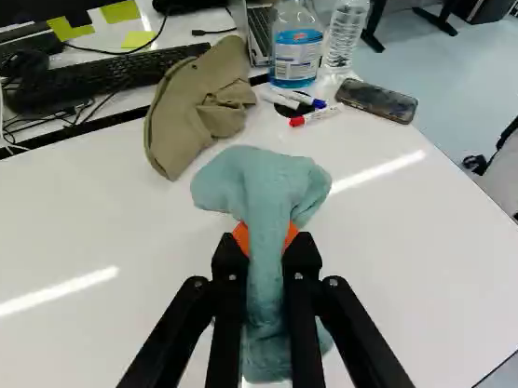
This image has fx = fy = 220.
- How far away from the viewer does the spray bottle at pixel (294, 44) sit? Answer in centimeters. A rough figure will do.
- Its depth is about 43 cm.
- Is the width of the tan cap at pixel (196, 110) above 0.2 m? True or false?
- true
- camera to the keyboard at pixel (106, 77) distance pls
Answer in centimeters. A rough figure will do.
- Somewhere near 48 cm.
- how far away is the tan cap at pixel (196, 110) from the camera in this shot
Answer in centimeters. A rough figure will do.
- 41 cm.
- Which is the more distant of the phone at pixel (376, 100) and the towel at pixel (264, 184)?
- Probably the phone.
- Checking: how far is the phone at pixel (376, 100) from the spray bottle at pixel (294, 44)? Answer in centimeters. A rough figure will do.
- About 21 cm apart.
